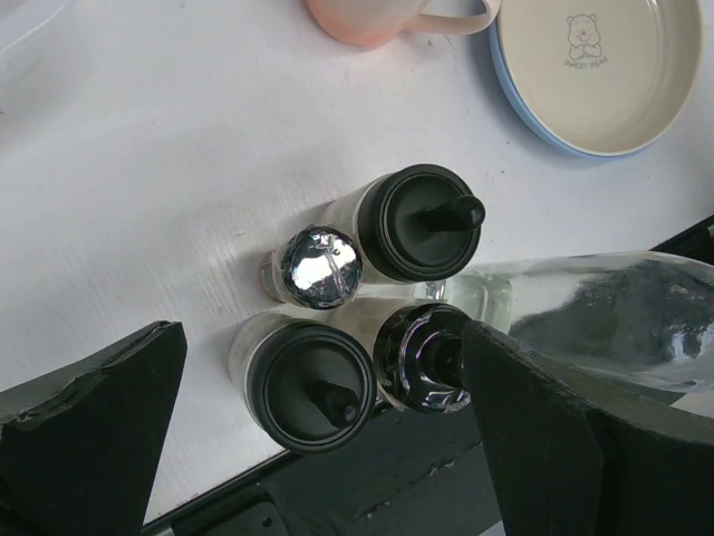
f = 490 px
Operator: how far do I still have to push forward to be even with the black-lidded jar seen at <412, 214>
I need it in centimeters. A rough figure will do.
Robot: About 10 centimeters.
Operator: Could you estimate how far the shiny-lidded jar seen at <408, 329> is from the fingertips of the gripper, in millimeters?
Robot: About 104 millimeters.
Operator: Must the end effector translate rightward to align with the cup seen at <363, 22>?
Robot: Yep.
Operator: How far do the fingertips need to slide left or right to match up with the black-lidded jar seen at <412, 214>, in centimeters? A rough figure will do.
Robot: Right: 4 centimeters.
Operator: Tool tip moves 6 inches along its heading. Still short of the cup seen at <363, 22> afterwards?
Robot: Yep.
